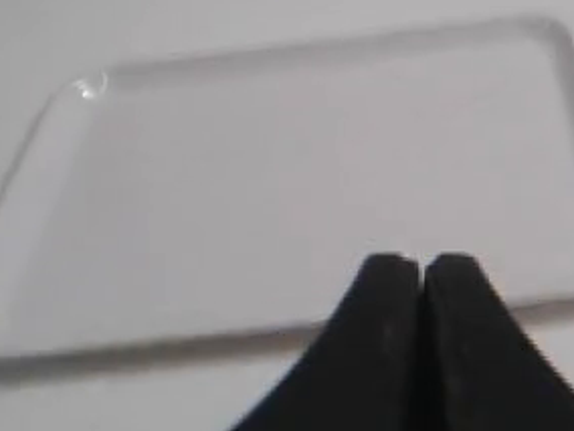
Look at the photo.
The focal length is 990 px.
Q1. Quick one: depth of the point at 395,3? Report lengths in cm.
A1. 56.0

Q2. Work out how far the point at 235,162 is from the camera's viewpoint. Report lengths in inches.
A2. 18.3

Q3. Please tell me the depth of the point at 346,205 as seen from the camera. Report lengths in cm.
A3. 42.7

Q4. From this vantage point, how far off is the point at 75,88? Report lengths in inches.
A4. 20.8

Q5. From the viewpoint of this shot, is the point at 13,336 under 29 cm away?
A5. nope

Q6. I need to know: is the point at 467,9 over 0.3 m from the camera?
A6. yep

